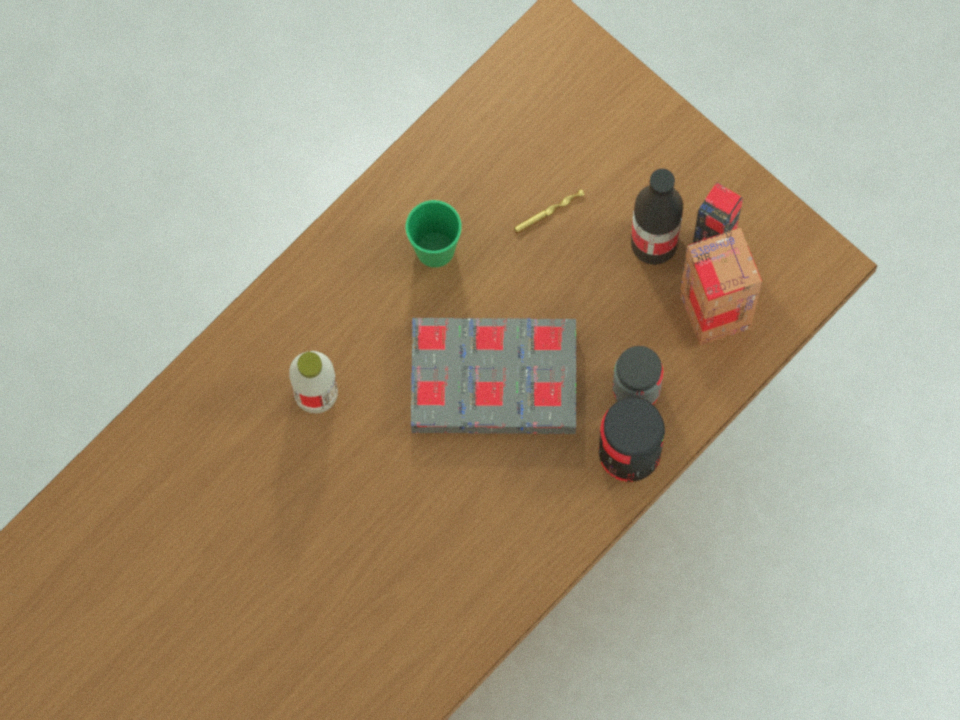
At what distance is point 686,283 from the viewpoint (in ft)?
12.787

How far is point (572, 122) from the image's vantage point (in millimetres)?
4045

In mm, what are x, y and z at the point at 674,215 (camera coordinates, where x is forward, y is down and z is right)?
(3846, -176, 237)

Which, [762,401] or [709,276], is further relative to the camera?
[762,401]

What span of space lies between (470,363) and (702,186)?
383 millimetres

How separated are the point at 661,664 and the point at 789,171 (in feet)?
2.519

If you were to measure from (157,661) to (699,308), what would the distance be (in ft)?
2.590

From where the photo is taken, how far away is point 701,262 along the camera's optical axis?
378.7cm

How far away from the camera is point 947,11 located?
15.587ft

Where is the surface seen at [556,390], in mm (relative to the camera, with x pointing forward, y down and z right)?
(3909, 38, 95)

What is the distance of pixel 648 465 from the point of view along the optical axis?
3.848 m

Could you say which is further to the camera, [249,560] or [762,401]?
[762,401]

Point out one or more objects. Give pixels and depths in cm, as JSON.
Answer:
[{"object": "cup", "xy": [434, 232], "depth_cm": 400.0}, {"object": "book", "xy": [493, 376], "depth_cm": 391.5}]

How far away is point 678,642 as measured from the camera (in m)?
4.479

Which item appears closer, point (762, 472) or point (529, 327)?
point (529, 327)

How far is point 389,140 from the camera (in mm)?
4702

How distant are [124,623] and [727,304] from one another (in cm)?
83.2

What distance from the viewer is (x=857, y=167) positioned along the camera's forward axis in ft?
15.358
